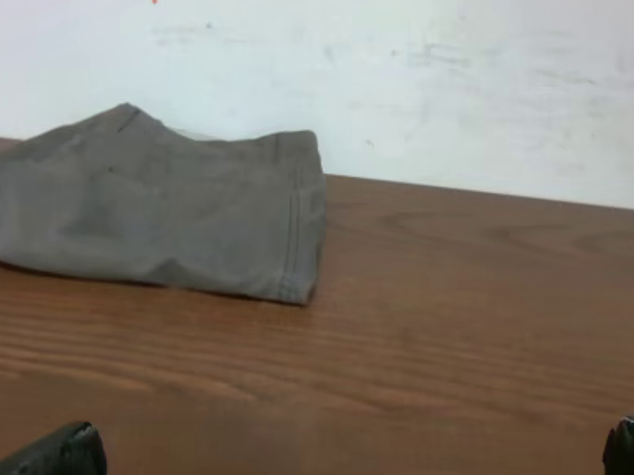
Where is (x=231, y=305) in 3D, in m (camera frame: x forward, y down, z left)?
(0.394, 0.050, 0.062)

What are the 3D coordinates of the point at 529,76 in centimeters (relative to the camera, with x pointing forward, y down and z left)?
(54.5, -16.8, -22.2)

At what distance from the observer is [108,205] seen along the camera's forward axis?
45.8 centimetres

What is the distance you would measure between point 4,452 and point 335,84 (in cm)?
43.4

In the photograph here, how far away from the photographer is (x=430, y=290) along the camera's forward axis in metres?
0.43

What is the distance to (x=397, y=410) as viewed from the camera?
1.039 ft

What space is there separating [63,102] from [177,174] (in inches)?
7.12

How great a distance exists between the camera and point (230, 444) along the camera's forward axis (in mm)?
289

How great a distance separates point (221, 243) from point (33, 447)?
1.152 ft

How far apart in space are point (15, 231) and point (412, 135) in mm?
388

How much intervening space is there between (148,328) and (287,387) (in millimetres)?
108

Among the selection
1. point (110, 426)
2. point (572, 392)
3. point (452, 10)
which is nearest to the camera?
point (110, 426)

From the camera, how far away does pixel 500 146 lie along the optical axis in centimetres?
58.4

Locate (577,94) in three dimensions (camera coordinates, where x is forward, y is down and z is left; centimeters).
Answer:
(55.0, -15.2, -27.7)

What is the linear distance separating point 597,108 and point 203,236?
17.01 inches

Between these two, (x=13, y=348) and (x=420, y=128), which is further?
(x=420, y=128)

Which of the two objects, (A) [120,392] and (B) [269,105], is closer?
(A) [120,392]

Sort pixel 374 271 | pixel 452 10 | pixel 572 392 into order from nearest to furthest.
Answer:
pixel 572 392
pixel 374 271
pixel 452 10

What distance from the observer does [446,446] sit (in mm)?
296

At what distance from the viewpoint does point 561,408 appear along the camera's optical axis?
0.33m

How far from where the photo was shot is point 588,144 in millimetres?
575

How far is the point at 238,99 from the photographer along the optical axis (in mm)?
581

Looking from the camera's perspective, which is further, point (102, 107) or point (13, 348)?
point (102, 107)
